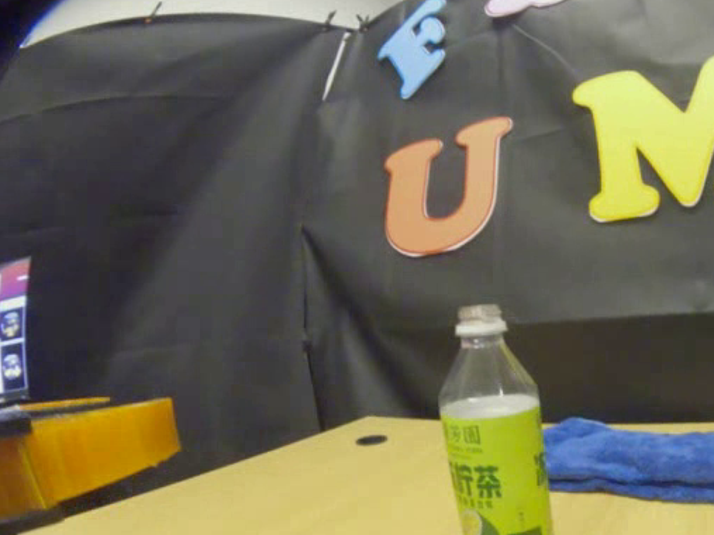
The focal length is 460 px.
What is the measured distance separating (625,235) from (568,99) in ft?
1.10

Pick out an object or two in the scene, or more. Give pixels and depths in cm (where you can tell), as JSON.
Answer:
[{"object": "water bottle", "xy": [496, 463]}, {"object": "folded blue towel", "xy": [687, 461], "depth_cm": 29.3}]

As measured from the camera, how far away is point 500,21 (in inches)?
36.50

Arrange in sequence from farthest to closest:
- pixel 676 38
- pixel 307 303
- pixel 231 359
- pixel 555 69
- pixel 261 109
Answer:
pixel 261 109 > pixel 307 303 > pixel 231 359 > pixel 555 69 > pixel 676 38

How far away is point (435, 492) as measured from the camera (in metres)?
0.43

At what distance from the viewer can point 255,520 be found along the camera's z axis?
436 mm

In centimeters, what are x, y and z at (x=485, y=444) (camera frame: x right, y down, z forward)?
(6.5, 10.8, 22.0)

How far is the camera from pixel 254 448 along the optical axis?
3.327 feet

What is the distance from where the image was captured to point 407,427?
0.78 m

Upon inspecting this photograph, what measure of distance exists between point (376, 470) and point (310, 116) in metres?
1.17

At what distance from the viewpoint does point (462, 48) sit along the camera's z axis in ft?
3.28

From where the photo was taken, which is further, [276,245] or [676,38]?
[276,245]

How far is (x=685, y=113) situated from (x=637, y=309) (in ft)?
1.24

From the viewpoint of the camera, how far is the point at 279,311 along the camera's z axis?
45.03 inches

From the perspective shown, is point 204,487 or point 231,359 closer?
point 204,487

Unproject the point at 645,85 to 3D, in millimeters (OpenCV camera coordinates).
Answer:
(428, -386, 606)

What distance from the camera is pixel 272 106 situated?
1314mm

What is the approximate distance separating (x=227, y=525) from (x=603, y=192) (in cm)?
74.0
